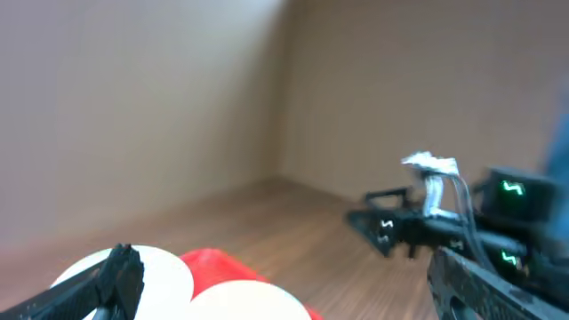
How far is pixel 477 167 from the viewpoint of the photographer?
767mm

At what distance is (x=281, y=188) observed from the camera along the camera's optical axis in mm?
1004

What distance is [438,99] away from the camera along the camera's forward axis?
2.586 feet

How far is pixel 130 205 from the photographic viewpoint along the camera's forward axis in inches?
26.46

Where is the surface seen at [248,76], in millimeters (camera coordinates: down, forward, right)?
(-253, 863, -109)

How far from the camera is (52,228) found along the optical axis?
55.3cm

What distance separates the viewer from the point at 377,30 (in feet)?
2.781

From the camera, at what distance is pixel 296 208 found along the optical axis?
0.865 meters

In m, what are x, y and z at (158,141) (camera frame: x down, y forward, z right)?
(-0.045, 0.687, -0.301)

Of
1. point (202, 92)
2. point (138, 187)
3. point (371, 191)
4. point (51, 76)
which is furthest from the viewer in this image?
point (371, 191)

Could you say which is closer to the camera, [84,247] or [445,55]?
[84,247]

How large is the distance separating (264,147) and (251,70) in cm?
27.7

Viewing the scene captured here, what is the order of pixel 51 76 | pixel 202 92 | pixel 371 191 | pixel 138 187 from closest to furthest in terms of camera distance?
pixel 51 76 < pixel 138 187 < pixel 202 92 < pixel 371 191

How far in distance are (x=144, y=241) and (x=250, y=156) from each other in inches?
18.40

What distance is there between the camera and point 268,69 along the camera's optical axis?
3.050 feet

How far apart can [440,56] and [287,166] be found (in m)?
0.620

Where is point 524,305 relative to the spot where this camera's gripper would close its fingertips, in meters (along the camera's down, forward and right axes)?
(-0.004, -0.036, 0.051)

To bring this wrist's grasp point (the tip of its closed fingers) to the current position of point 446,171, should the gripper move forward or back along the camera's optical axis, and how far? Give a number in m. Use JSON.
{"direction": "forward", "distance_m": 0.275}

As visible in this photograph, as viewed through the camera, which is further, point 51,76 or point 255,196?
point 255,196

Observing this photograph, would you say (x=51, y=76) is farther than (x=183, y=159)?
No

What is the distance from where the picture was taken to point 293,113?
1.068m

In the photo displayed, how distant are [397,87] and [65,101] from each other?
806mm

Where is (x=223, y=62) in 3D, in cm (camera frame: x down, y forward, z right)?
(-26.3, 77.4, -16.5)

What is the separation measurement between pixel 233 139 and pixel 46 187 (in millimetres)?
472

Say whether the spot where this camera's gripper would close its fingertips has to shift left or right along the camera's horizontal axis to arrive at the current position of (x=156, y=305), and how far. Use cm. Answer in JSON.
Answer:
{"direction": "left", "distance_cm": 19.0}

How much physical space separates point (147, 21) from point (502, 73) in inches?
32.56

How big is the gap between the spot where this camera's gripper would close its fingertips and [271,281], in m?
0.471
